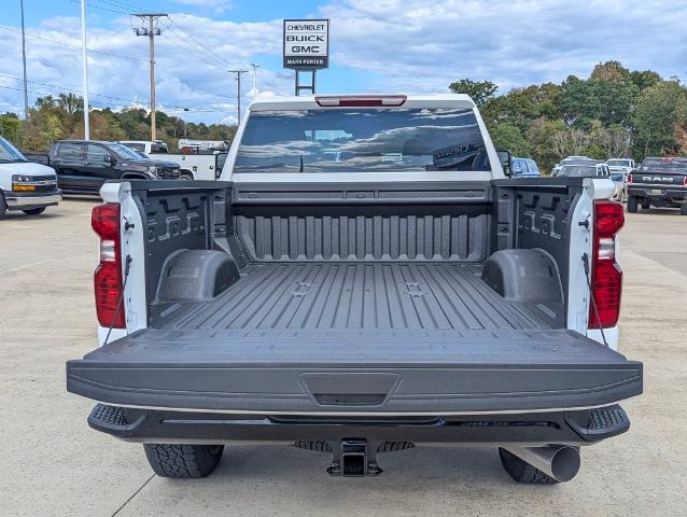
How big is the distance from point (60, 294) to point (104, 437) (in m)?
5.16

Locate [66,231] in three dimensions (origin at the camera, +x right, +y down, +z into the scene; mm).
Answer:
(-5979, -592, 16031)

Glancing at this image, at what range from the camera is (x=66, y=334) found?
289 inches

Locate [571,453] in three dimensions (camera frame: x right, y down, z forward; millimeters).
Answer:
(1006, 863, 3283)

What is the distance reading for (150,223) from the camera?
3.61 m

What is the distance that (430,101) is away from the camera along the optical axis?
516 cm

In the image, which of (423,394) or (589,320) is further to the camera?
(589,320)

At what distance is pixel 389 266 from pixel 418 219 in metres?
0.37

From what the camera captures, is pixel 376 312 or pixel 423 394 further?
pixel 376 312

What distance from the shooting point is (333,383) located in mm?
2795

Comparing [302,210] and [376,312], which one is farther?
[302,210]

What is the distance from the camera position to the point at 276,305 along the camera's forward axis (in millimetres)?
3891

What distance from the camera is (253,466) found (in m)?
4.30

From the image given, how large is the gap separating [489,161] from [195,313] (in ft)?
8.01

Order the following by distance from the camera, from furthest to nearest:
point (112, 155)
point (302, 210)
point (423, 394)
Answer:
1. point (112, 155)
2. point (302, 210)
3. point (423, 394)

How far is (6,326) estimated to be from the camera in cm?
764

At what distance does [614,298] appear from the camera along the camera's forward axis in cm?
342

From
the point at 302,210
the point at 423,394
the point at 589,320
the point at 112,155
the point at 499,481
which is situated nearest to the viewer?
the point at 423,394

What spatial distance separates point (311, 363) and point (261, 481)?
1.57 metres

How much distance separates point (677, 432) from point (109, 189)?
3855 mm

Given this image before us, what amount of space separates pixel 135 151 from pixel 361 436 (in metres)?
21.3

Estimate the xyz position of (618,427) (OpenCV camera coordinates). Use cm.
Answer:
(113, 69, 305)

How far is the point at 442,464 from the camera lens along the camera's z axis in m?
4.32
